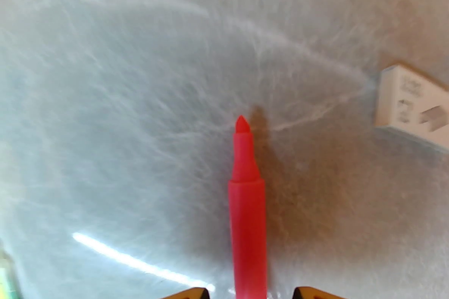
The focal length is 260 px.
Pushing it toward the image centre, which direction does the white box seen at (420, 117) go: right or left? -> left
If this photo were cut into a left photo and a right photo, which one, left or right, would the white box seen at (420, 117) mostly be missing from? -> left
